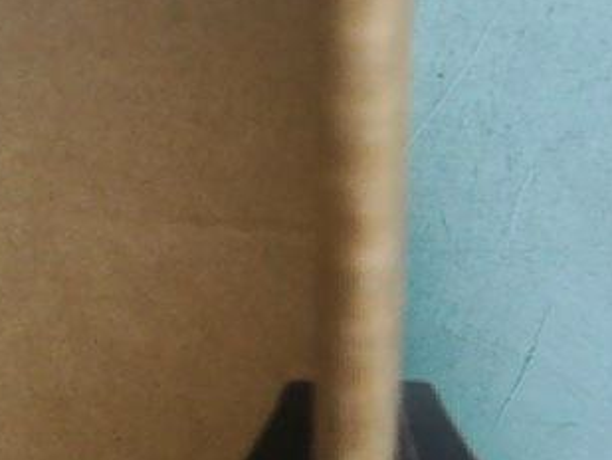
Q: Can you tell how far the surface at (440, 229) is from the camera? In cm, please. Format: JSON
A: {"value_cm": 34.9}
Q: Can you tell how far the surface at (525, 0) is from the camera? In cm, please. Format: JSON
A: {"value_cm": 36.0}
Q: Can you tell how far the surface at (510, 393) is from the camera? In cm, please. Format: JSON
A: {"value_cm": 33.9}
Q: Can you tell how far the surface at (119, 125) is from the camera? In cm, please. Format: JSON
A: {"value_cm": 16.6}
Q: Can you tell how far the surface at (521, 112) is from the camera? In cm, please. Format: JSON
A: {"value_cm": 35.4}
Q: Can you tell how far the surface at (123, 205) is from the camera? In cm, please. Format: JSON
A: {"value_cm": 17.0}
